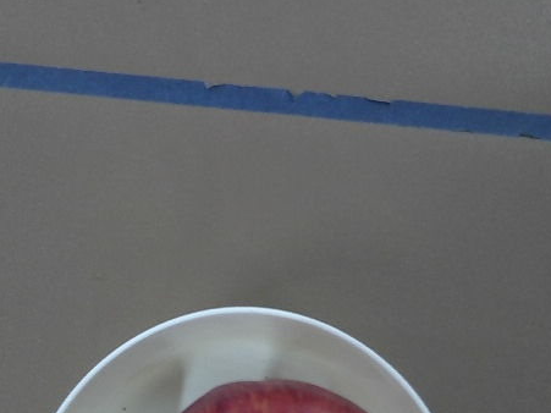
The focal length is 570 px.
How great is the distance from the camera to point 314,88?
8.40 inches

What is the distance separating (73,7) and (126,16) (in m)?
0.02

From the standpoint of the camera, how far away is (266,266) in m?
0.20

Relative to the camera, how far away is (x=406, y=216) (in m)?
0.21

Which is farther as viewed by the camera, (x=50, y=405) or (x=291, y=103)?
(x=291, y=103)

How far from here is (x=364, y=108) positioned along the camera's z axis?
0.700 ft

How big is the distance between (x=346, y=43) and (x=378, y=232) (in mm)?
71

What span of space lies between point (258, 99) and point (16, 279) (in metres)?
0.11

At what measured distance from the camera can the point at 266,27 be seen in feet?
0.71

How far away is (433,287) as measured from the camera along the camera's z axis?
0.666 ft

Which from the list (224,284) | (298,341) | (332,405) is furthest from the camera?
(224,284)

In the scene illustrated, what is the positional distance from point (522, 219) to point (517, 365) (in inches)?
2.03

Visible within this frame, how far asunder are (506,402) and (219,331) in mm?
104

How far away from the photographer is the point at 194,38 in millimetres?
214

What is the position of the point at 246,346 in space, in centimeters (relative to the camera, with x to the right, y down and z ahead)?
(-0.9, 4.5, 17.9)

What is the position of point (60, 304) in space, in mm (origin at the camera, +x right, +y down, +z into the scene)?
(-75, 34, 193)

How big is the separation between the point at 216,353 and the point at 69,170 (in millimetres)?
85

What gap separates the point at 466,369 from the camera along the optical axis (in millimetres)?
199

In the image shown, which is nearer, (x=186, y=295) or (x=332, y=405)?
(x=332, y=405)

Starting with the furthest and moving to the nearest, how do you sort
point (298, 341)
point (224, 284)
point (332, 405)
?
point (224, 284) > point (298, 341) > point (332, 405)

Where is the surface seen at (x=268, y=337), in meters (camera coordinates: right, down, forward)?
(-0.002, 0.041, 0.177)

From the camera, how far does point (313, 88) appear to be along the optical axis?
0.700 feet

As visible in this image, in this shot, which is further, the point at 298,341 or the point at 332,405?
the point at 298,341
